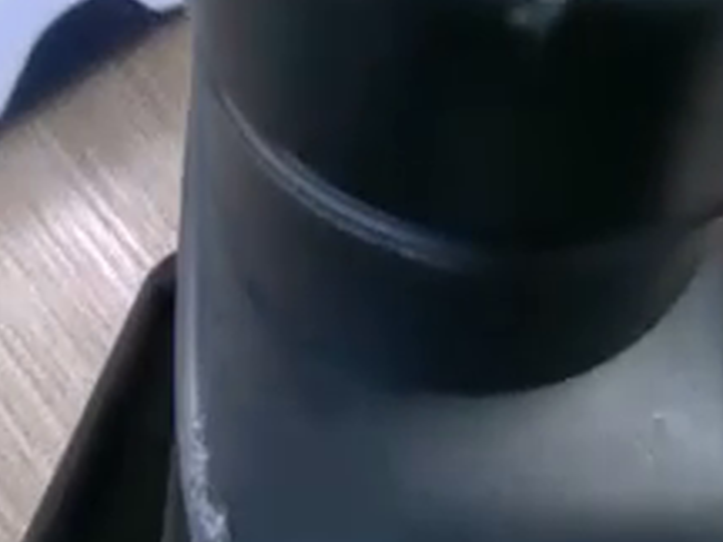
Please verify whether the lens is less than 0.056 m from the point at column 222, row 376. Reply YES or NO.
NO.

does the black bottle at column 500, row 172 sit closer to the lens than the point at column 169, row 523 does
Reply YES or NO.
YES.

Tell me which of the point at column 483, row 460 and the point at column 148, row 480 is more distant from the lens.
The point at column 148, row 480.

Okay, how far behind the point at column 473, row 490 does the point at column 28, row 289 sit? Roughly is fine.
0.23 m.

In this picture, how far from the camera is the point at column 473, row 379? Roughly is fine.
0.07 m.

